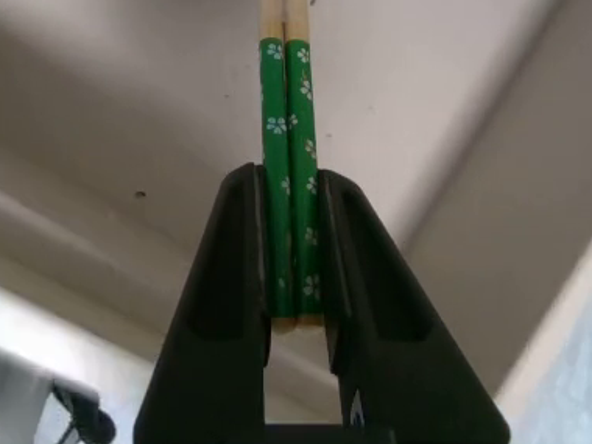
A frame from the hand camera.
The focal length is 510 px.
**Question:** Give me the range from the camera to the spot at pixel 362,155.
A. 6.9 inches
B. 14.9 inches
**Answer:** B.

**Question:** Estimate the distance between the camera and the spot at pixel 335,120.
A. 29.5 inches
B. 60.2 inches
C. 7.1 inches
D. 14.4 inches
**Answer:** D.

**Question:** Not the pixel distance, the real one: how far is the spot at pixel 335,120 from the spot at pixel 475,156?
A. 7.8 inches
B. 4.1 inches
C. 1.1 inches
D. 2.1 inches
**Answer:** B.

**Question:** Give me the depth of the spot at pixel 510,357.
A. 10.8 inches
B. 5.3 inches
**Answer:** A.

**Question:** what is distance of the spot at pixel 165,159 to the camera
A. 3.9 inches
B. 12.9 inches
C. 23.4 inches
D. 7.1 inches
**Answer:** B.

**Question:** Camera-to-spot at pixel 475,156 range?
A. 40.7 inches
B. 24.5 inches
C. 14.8 inches
**Answer:** C.

